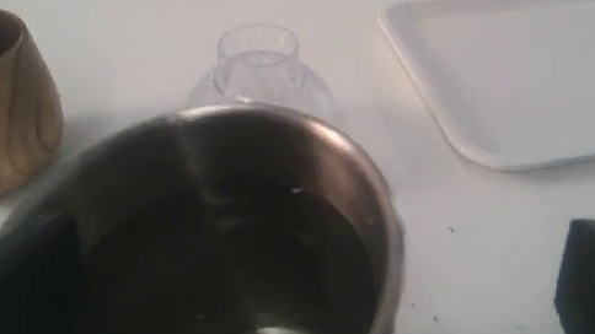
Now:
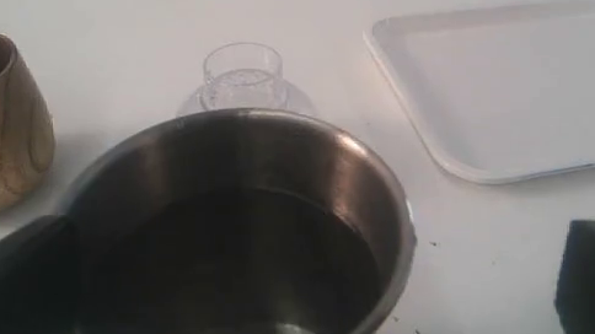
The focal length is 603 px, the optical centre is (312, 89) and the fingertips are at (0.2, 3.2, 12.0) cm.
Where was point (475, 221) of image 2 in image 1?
[491, 208]
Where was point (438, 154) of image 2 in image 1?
[454, 138]
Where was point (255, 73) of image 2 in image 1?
[270, 54]
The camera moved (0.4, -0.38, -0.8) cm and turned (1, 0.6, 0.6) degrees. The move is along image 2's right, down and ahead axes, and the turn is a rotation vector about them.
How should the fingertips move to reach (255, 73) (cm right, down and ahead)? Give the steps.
Same point in image 1: (270, 54)
Lens distortion: small
Without the rotation = (270, 54) rotated by (-1, -0.6, -0.6) degrees = (263, 65)
Parallax in x = 263 − 255 = 8 px, too small to triangulate
Estimated depth ≈ 30.8 cm
Right of the camera = (x − centre x) × depth ÷ focal length = (255 − 312) × 30.8 ÷ 603 = -2.9 cm
Down from the camera = (y − centre y) × depth ÷ focal length = (73 − 89) × 30.8 ÷ 603 = -0.8 cm
Offset = (right, down, depth) − fingertips = (-2.9, -0.8, 30.8) − (0.2, 3.2, 12.0) = (-3.1, -4.0, 18.8) cm
Would the fingertips close on that exact spot? no
